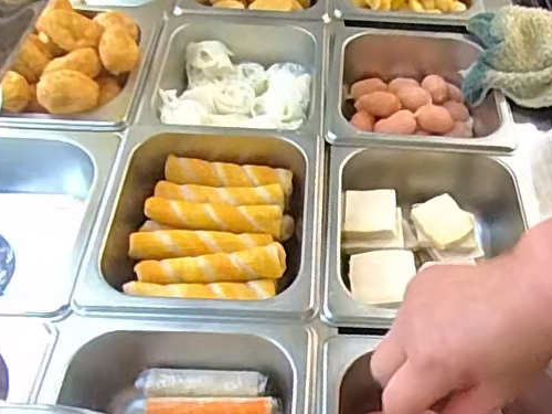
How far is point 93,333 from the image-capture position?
399 millimetres

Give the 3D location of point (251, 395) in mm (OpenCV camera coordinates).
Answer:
(-15, 120, 395)

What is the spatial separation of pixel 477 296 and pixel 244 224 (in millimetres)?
212

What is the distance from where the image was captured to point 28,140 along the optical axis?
520 mm

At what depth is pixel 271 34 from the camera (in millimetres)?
616

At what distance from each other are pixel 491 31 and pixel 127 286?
38.8 cm

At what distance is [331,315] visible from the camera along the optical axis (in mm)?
398

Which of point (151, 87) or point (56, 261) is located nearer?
point (56, 261)

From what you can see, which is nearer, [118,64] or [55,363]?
[55,363]

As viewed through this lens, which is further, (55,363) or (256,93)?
(256,93)

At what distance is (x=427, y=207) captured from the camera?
0.472 metres

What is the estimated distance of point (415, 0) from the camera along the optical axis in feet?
2.151

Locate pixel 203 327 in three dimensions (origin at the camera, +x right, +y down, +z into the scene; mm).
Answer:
(-45, 77, 398)

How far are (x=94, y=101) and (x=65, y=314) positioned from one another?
20.5cm

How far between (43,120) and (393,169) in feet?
0.969

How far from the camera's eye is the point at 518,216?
0.504 meters

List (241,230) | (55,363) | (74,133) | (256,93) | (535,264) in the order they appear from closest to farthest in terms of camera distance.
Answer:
(535,264) < (55,363) < (241,230) < (74,133) < (256,93)

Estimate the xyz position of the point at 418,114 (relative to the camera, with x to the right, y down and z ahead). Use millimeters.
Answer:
(130, -84, 552)

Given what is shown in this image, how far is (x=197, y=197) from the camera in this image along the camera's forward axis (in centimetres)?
49.3

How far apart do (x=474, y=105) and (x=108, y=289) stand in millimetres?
377

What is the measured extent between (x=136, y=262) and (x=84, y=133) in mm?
128

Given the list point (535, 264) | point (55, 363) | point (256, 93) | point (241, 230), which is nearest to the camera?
point (535, 264)

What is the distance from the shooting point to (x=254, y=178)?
1.636 ft
